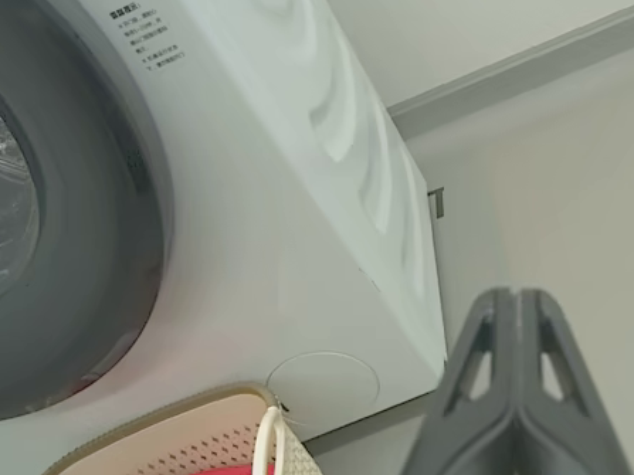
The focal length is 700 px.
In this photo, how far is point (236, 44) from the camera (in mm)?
552

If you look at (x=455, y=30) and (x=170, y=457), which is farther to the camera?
(x=455, y=30)

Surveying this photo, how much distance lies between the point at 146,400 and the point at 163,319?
102mm

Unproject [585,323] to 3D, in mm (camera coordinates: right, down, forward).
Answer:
(273, 88, 686)

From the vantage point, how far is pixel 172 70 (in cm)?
53.0

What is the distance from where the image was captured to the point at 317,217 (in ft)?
1.930

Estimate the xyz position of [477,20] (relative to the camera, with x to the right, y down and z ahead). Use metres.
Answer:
(0.243, -0.336, 1.080)

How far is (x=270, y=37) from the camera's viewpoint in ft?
2.144

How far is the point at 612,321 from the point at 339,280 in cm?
28.4

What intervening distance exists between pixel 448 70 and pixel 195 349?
674 mm

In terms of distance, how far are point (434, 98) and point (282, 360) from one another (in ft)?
2.129

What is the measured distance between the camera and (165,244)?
0.554m

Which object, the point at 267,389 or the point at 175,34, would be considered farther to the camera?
the point at 267,389

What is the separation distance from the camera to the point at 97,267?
57.9 cm

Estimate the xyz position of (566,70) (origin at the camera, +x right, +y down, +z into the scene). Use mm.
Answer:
(423, -294, 1174)

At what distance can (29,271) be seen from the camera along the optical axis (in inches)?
24.57

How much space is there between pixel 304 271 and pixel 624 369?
31.1cm

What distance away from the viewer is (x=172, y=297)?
63.4cm

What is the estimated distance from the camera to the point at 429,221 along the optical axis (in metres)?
1.004

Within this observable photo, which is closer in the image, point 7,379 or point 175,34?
point 175,34

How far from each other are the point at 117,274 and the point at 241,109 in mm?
157

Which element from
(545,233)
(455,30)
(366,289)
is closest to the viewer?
(366,289)

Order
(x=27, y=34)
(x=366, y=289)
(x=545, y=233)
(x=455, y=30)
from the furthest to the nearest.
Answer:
(x=455, y=30) > (x=545, y=233) > (x=366, y=289) > (x=27, y=34)
